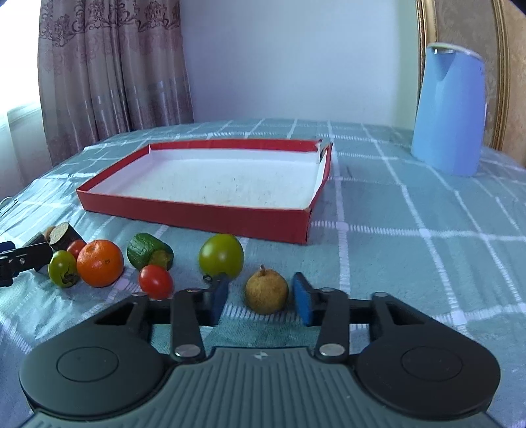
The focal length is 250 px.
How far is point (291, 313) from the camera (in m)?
0.153
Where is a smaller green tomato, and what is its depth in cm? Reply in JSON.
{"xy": [62, 268], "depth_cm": 16.5}
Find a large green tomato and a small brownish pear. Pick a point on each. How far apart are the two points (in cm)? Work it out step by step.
Large green tomato: pixel (222, 255), depth ≈ 17.0 cm
Small brownish pear: pixel (266, 291), depth ≈ 14.6 cm
Difference across the image ≈ 3.6 cm
Depth difference = 17.0 - 14.6 = 2.4 cm
Distance = √(difference across the image² + depth difference²) = √(3.6² + 2.4²) = 4.3 cm
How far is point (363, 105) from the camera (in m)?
0.927
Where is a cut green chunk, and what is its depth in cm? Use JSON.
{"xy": [150, 252], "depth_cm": 17.4}
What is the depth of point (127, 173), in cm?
36.9
